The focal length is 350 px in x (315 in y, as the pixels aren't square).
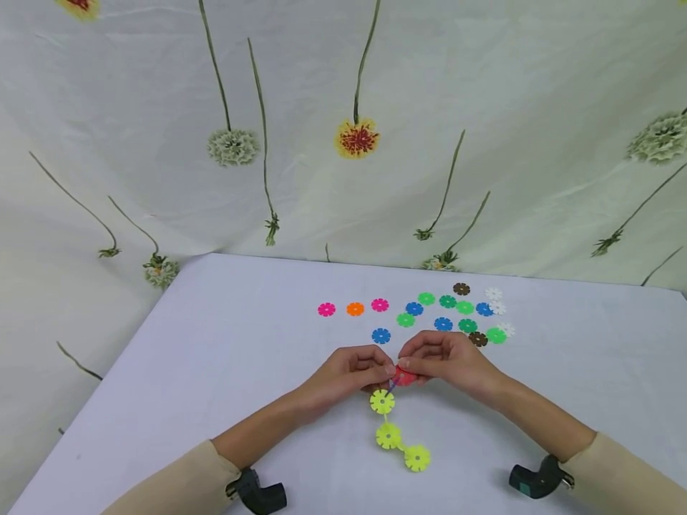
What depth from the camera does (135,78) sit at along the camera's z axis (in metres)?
0.452

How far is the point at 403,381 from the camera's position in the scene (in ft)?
1.515

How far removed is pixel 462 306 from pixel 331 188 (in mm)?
342

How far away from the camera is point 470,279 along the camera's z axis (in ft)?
2.263

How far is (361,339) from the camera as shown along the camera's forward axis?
604mm

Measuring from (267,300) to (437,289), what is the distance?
335 mm

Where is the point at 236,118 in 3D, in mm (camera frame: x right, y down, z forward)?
(-150, -218, 496)

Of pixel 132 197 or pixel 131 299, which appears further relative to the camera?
pixel 131 299

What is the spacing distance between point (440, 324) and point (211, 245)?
497 mm

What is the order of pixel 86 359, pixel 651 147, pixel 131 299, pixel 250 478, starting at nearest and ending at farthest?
1. pixel 250 478
2. pixel 651 147
3. pixel 86 359
4. pixel 131 299

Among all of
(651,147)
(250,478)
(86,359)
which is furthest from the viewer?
(86,359)

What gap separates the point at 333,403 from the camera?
431 mm

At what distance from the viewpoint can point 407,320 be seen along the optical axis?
629 mm

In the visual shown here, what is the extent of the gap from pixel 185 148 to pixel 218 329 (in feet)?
1.126

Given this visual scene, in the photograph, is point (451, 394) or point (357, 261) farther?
point (357, 261)

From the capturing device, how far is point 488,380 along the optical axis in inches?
16.48

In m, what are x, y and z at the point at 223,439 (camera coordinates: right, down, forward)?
(-0.134, 0.227, 0.395)

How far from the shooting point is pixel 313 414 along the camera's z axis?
0.429m

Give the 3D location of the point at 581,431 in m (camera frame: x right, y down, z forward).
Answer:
(0.262, 0.212, 0.365)

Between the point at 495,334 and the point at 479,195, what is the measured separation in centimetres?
27.4

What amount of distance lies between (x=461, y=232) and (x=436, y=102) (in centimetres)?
25.5

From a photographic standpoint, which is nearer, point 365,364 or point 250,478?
point 250,478

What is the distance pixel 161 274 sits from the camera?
74.1 cm
